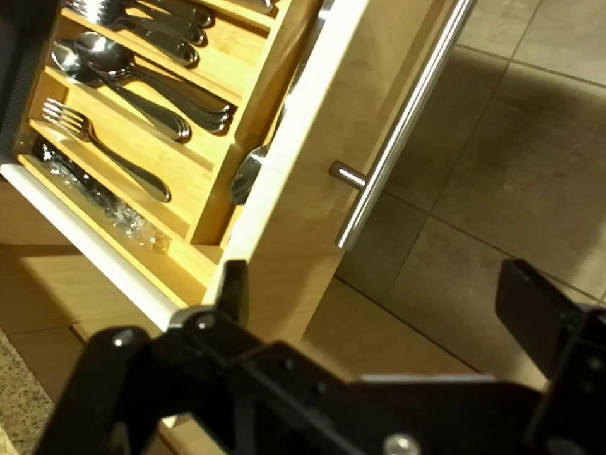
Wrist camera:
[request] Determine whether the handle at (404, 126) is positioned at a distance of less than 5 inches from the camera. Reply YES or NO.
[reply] NO
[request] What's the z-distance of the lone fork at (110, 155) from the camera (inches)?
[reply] 17.7 inches
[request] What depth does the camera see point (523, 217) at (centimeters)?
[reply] 93.0 centimeters
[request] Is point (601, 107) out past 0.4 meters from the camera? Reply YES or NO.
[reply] YES
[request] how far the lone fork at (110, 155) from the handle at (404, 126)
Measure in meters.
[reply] 0.309 meters
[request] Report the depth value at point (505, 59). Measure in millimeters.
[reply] 962 millimeters
